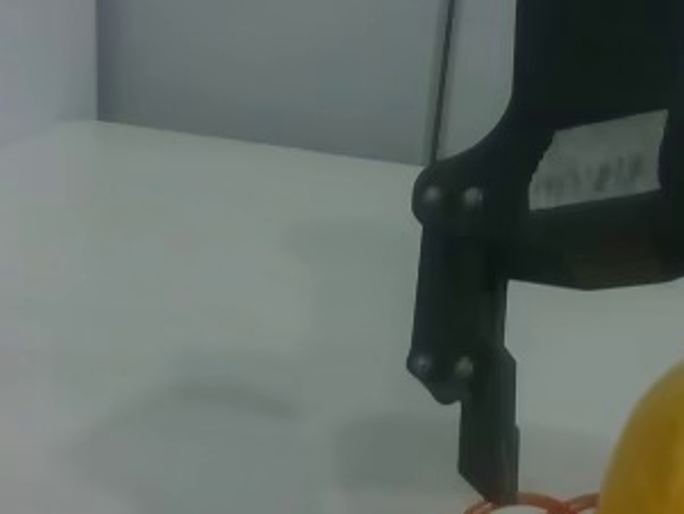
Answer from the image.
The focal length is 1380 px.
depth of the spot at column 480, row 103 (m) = 0.896
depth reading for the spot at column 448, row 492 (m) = 0.487
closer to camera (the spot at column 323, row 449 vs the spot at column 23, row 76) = spot at column 323, row 449
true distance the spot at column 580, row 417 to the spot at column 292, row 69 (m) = 0.439
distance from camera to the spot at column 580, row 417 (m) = 0.551
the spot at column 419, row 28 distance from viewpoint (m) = 0.893
